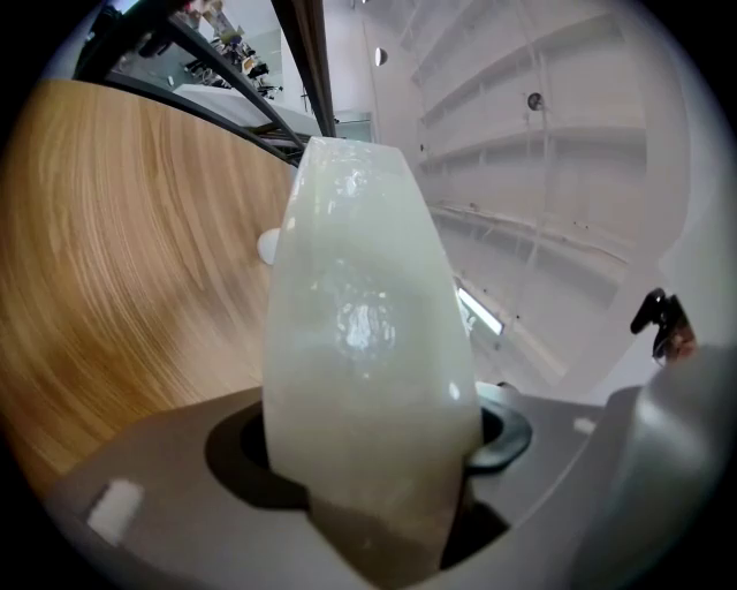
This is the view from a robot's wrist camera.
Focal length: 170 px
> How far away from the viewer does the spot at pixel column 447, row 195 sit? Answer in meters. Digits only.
4.12
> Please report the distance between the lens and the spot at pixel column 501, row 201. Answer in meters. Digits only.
2.50
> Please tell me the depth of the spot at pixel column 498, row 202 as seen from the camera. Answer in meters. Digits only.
2.59
